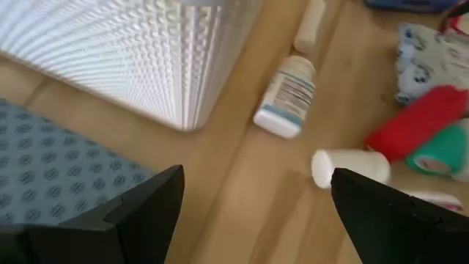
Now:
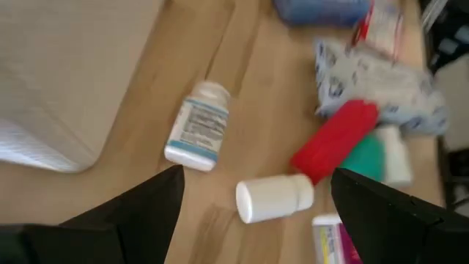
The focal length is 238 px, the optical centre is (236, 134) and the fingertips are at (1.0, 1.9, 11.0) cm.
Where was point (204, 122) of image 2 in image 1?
[294, 92]
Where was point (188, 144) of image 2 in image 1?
[280, 110]
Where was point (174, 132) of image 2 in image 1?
[266, 98]
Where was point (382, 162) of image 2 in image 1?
[465, 152]
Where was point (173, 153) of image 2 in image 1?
[265, 116]
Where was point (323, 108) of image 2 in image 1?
[407, 92]
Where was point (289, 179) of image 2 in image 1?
[367, 154]
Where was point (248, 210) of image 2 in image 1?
[326, 176]
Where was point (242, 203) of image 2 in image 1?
[320, 169]
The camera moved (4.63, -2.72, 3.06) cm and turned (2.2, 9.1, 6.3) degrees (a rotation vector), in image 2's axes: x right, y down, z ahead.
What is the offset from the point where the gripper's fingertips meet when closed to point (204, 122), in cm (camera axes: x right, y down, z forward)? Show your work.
Match in image 1: (294, 92)
Lens distortion: small
Corrected for the turn = (294, 92) rotated by (-2.2, -9.1, -6.3) degrees = (251, 98)
Disparity in x = 251 - 204 = 47 px
Pixels from centre = 251 - 236 = 15 px
Depth = (focal length * move right - pixels from centre * move ahead) / disparity = (238 * 4.63 - 15 * 3.06) / 47 = (1101.94 - 45.9) / 47 = 1056.04 / 47 = 22.5 cm
Right of the camera = (x - centre x) * depth / focal length = (204 - 236) * 22.5 / 238 = -3.0 cm
Down from the camera = (y - centre y) * depth / focal length = (122 - 134) * 22.5 / 238 = -1.1 cm
Offset = (right, down, depth) - fingertips = (-3.0, -1.1, 22.5) - (1.0, 1.9, 11.0) = (-4.0, -3.0, 11.5) cm
If I closed now, would that point be between the fingertips? no
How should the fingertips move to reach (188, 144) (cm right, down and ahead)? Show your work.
Match in image 1: (280, 110)
Lens distortion: small
Corrected for the turn = (280, 110) rotated by (-2.2, -9.1, -6.3) degrees = (239, 117)
Disparity in x = 239 - 188 = 51 px
Pixels from centre = 239 - 236 = 3 px
Depth = (focal length * move right - pixels from centre * move ahead) / disparity = (238 * 4.63 - 3 * 3.06) / 51 = (1101.94 - 9.18) / 51 = 1092.76 / 51 = 21.4 cm
Right of the camera = (x - centre x) * depth / focal length = (188 - 236) * 21.4 / 238 = -4.3 cm
Down from the camera = (y - centre y) * depth / focal length = (144 - 134) * 21.4 / 238 = 0.9 cm
Offset = (right, down, depth) - fingertips = (-4.3, 0.9, 21.4) - (1.0, 1.9, 11.0) = (-5.3, -1.0, 10.4) cm
If I closed now, would that point be between the fingertips? no
